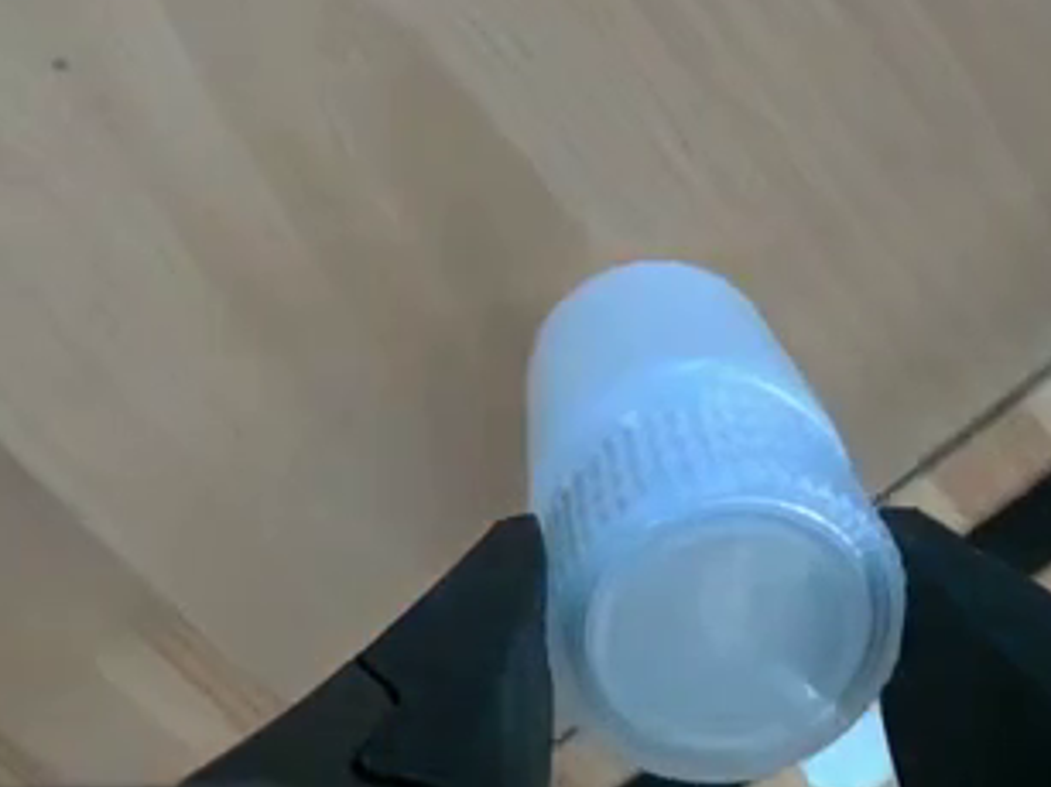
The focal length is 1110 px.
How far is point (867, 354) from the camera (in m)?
0.161
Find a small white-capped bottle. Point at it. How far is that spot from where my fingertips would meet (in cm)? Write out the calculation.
Where the fingertips would meet: at (720, 560), depth ≈ 10.9 cm
Small white-capped bottle: at (710, 593), depth ≈ 9.3 cm
Forward = object depth - fingertip depth = 9.3 - 10.9 = -1.6 cm
Right of the fingertips ≈ -0.2 cm
Down from the fingertips ≈ 0.0 cm
Distance = √(forward² + right² + down²) = √((-1.6)² + (-0.2)² + 0.0²) = 1.6 cm
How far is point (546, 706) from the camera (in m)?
0.095
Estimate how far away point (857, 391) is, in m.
0.163
